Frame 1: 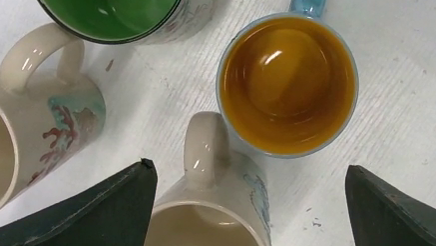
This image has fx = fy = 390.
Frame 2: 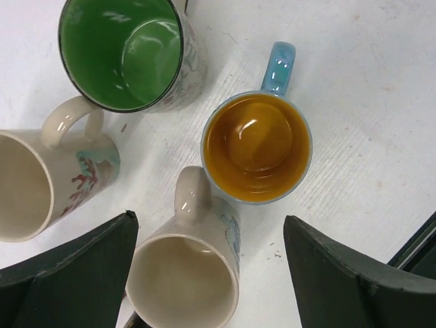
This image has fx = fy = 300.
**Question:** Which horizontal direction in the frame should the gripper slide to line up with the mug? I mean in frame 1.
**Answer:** left

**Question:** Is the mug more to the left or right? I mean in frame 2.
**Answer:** left

